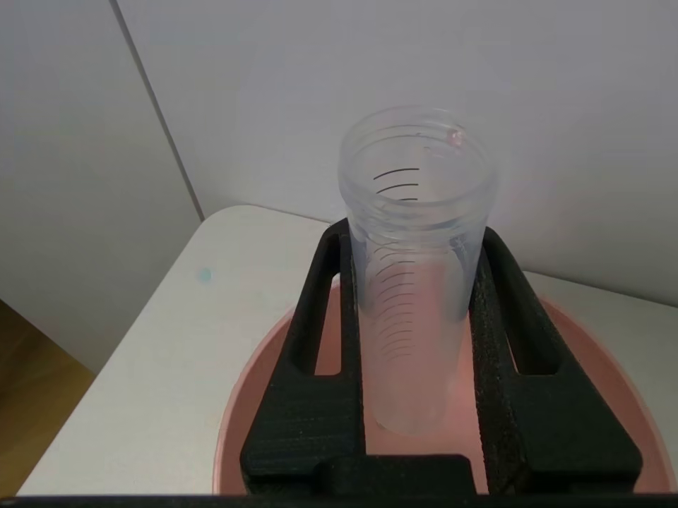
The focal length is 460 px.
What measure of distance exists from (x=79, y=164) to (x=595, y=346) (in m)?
0.337

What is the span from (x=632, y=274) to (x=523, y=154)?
0.111m

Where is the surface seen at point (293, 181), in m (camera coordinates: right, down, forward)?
(-0.027, -0.044, 0.280)

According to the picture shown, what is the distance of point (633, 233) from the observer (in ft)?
0.758

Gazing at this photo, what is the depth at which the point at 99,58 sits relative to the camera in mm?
241

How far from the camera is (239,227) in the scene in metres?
0.306

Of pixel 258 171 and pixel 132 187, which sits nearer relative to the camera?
pixel 258 171

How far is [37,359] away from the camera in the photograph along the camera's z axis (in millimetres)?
1108

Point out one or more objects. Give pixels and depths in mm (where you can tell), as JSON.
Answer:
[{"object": "pink bowl", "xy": [628, 403], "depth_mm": 156}, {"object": "clear graduated test tube", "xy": [411, 297]}]

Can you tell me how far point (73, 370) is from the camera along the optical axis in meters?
1.088

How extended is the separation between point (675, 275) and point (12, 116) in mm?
417

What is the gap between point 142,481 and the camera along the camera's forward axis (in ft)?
0.742

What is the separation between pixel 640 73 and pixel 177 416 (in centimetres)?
26.2

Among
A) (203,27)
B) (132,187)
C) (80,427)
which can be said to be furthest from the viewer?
(132,187)

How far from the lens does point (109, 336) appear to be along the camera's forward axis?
67.5 cm

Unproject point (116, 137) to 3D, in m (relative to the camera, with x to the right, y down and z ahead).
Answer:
(-0.137, -0.073, 0.291)

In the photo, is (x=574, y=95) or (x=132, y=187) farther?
(x=132, y=187)

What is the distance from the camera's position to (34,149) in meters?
0.330
